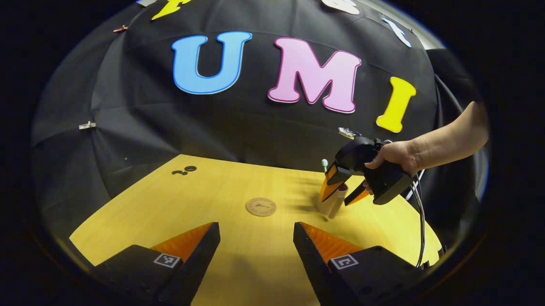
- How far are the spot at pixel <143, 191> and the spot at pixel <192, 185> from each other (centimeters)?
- 17.8 centimeters
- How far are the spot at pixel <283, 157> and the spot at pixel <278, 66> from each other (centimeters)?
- 42.6 centimeters
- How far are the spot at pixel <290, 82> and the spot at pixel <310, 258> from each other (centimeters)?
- 56.4 centimeters
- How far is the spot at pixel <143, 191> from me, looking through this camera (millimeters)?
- 352 millimeters
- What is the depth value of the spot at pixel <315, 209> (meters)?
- 0.441 meters
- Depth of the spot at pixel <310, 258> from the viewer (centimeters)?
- 9.1 centimeters
